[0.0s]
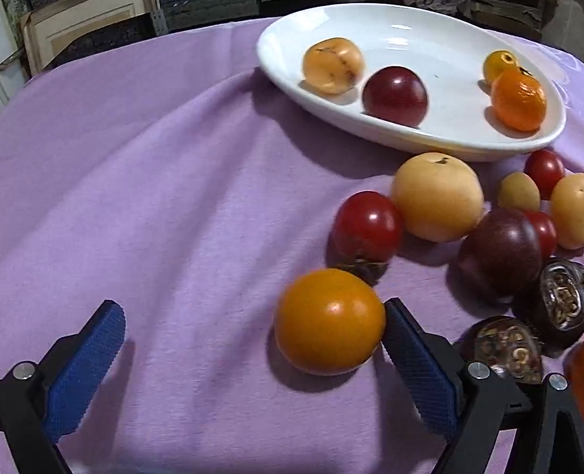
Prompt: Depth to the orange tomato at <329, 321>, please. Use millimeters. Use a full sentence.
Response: From the lens, the orange tomato at <329, 321> is about 99 millimetres away.

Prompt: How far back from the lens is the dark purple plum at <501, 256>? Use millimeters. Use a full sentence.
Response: The depth at the dark purple plum at <501, 256> is 110 millimetres.

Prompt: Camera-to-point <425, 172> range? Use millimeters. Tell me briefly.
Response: Looking through the camera, point <425, 172> is about 131 millimetres away.

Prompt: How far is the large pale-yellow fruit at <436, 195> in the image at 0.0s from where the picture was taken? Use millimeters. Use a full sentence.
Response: The camera sees the large pale-yellow fruit at <436, 195> in the image at 0.0s at a depth of 127 millimetres.

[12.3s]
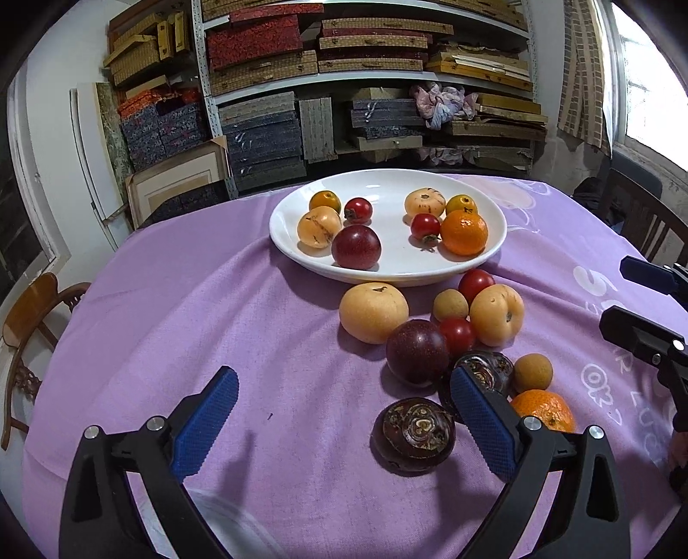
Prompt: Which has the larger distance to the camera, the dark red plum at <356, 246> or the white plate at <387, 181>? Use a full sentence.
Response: For the dark red plum at <356, 246> versus the white plate at <387, 181>, the deeper object is the white plate.

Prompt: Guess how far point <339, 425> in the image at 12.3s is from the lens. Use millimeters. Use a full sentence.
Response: In camera coordinates, point <339, 425> in the image at 12.3s has a depth of 143 millimetres.

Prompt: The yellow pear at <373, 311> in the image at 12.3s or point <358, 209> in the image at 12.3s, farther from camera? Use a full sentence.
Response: Between point <358, 209> in the image at 12.3s and the yellow pear at <373, 311> in the image at 12.3s, the one that lies farther from the camera is point <358, 209> in the image at 12.3s.

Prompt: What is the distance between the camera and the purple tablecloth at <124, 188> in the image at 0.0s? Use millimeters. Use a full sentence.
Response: Seen from the camera, the purple tablecloth at <124, 188> in the image at 0.0s lies at a depth of 173 millimetres.

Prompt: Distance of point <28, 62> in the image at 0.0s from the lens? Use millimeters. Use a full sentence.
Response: Seen from the camera, point <28, 62> in the image at 0.0s lies at a depth of 965 millimetres.

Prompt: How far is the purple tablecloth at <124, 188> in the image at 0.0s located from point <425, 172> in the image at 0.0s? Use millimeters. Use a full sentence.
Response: Measured point to point, the purple tablecloth at <124, 188> in the image at 0.0s and point <425, 172> in the image at 0.0s are 163 millimetres apart.

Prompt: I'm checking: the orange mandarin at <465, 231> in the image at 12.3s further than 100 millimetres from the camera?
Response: Yes

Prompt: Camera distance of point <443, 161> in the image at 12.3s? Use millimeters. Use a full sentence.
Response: Seen from the camera, point <443, 161> in the image at 12.3s lies at a depth of 1307 millimetres.

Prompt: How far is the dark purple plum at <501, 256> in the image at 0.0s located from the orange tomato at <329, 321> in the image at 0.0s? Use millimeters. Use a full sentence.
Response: Measured point to point, the dark purple plum at <501, 256> in the image at 0.0s and the orange tomato at <329, 321> in the image at 0.0s are 74 millimetres apart.

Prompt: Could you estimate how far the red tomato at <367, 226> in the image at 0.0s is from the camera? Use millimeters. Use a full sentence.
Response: The estimated depth of the red tomato at <367, 226> in the image at 0.0s from the camera is 127 millimetres.

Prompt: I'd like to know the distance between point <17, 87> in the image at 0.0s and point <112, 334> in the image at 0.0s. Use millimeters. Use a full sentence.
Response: The distance of point <17, 87> in the image at 0.0s from point <112, 334> in the image at 0.0s is about 1574 millimetres.

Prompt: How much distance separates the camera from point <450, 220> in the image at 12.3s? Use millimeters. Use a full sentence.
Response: In camera coordinates, point <450, 220> in the image at 12.3s has a depth of 226 millimetres.

